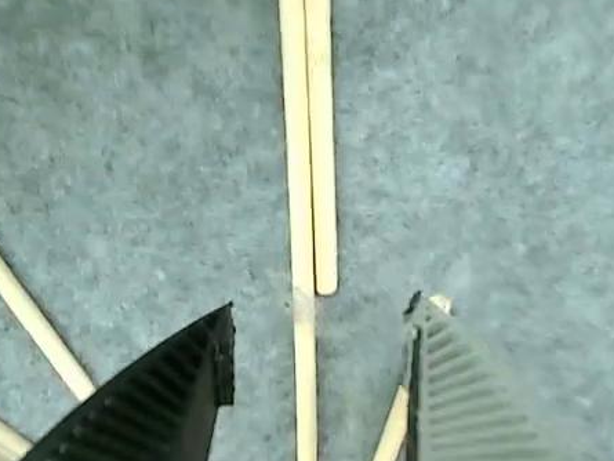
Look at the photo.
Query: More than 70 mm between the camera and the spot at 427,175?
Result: Yes
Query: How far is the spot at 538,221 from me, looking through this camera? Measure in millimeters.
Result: 152 mm or so.
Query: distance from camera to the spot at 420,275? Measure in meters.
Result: About 0.156 m.
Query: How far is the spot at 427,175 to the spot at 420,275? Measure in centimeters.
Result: Looks like 2.6 cm.
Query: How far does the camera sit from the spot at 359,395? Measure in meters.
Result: Approximately 0.172 m.
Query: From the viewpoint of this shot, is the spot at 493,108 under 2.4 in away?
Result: No
